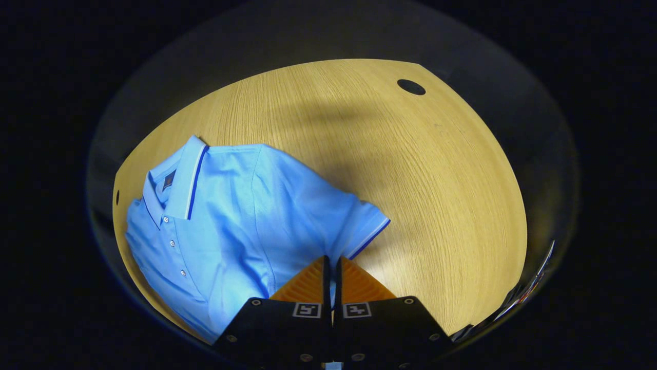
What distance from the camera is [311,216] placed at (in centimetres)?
14.4

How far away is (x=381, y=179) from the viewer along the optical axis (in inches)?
6.13

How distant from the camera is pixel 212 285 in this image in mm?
122

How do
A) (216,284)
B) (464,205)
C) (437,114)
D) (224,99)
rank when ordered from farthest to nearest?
(224,99) → (437,114) → (464,205) → (216,284)

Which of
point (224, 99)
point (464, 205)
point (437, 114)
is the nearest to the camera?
point (464, 205)

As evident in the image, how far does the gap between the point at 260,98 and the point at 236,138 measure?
0.090 meters

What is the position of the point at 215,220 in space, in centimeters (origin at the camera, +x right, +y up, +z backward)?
(-12.5, -3.9, -14.6)

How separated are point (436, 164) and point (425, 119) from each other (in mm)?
84

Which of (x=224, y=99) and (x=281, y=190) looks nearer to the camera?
(x=281, y=190)

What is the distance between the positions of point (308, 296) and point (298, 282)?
0.060 ft

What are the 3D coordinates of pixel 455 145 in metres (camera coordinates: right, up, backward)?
(0.175, 0.069, -0.172)

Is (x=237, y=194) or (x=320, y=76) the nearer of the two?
(x=237, y=194)

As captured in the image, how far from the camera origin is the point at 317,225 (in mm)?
142

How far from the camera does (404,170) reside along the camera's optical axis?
0.520 ft

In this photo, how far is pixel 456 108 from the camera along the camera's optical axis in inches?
7.92

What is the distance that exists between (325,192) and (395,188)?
0.227ft

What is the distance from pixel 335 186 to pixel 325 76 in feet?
0.743

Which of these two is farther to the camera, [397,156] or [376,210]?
[397,156]

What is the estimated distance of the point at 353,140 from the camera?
0.562 ft

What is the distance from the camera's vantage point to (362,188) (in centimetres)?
15.3

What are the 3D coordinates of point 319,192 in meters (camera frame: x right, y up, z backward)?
(-0.010, -0.003, -0.147)

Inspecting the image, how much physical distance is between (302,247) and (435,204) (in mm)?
142

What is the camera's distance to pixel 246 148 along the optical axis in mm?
171
